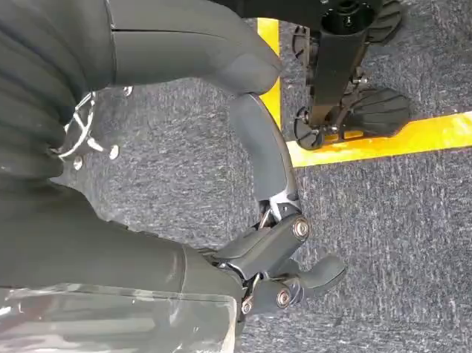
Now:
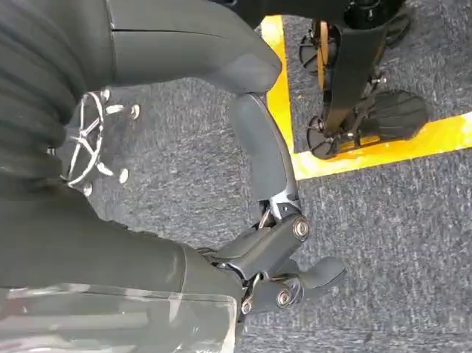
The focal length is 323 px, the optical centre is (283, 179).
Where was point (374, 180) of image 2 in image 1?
[355, 174]
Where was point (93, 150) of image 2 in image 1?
[84, 124]
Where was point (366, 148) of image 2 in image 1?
[350, 142]
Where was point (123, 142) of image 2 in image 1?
[114, 118]
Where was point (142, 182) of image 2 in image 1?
[132, 159]
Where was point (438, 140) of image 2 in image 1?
[419, 139]
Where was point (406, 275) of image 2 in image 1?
[378, 266]
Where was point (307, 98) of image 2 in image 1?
[297, 88]
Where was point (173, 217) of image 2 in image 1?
[161, 196]
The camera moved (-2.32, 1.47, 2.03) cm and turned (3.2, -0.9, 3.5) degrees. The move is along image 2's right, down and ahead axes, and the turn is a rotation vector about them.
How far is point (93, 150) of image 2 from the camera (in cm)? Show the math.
In image 1: (84, 124)
Lens distortion: small
With the camera's turn undone = (84, 124) rotated by (-3.2, 0.9, -3.5) degrees = (90, 155)
Disparity in y = 155 - 150 = 5 px, too small to triangulate
Depth ≈ 115.7 cm
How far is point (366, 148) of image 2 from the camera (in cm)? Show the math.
In image 1: (350, 142)
Lens distortion: small
With the camera's turn undone = (350, 142) rotated by (-3.2, 0.9, -3.5) degrees = (353, 156)
Disparity in x = 353 - 366 = -13 px
Pixels from centre = 353 - 283 = 70 px
Depth = (focal length × move right - pixels from centre × move ahead) / disparity = (323 × (-2.32) - 70 × 2.03) / (-13) = (-749.36 - 142.1) / (-13) = -891.46 / (-13) = 68.6 cm
